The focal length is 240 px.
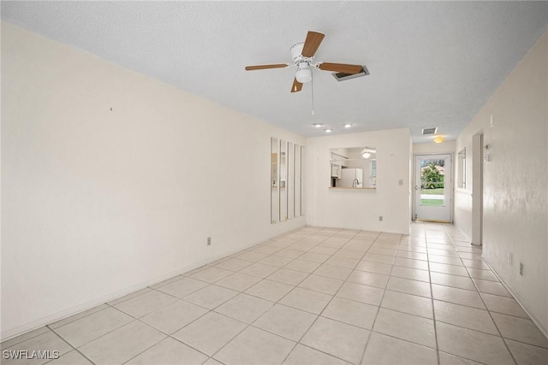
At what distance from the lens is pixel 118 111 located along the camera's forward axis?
262 centimetres

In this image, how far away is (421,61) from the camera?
248 cm

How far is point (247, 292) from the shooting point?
272cm

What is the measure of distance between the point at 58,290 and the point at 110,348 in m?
0.84

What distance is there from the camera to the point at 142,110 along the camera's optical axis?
2.84 m

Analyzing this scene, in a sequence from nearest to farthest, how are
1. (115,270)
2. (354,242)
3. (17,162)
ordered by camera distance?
(17,162) → (115,270) → (354,242)

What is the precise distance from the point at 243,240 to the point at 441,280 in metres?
3.00

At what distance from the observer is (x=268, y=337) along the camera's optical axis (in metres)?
1.95

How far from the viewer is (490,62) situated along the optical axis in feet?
8.21

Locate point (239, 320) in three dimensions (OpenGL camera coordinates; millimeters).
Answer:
(-311, -1242, -2174)

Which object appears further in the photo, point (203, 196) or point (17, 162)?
point (203, 196)

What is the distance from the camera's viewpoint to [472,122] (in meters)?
4.79

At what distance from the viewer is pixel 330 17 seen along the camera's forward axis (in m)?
1.80

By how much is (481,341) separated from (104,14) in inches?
150

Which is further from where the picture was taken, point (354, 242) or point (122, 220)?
point (354, 242)

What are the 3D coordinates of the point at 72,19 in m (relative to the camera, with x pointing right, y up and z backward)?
(-1.56, 1.27, -1.88)

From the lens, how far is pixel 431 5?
1.69 metres

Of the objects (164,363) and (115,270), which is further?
(115,270)

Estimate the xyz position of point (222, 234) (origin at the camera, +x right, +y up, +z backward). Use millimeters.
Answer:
(-845, -852, -3959)

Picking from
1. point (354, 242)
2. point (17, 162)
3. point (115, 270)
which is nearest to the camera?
point (17, 162)

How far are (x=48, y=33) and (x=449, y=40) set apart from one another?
3.44m

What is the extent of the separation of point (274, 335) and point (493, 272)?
126 inches

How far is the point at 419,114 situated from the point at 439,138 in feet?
9.12
